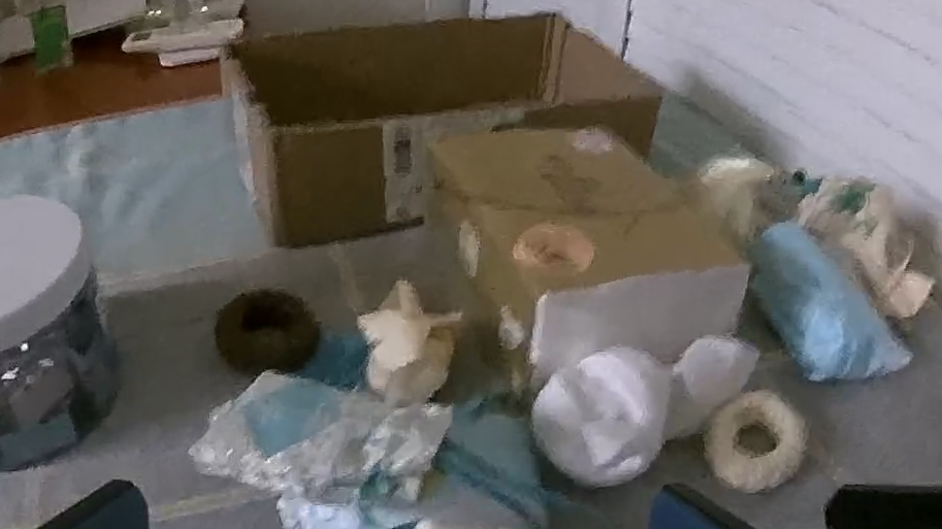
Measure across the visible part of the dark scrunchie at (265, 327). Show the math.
Actual size ≈ 4.5 cm
Edges: (215, 336), (320, 327)
Size in pixels = √((320 - 215)² + (336 - 327)²) = 105 px
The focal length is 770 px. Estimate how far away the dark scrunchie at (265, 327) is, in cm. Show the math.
Distance = focal length · actual size / size in pixels = 770 · 4.5 / 105 = 33.0 cm
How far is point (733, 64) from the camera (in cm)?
52.0
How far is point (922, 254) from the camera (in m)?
0.380
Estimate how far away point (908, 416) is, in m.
0.286
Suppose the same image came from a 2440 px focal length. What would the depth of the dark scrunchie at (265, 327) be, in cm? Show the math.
Distance = focal length · actual size / size in pixels = 2440 · 4.5 / 105 = 104.6 cm
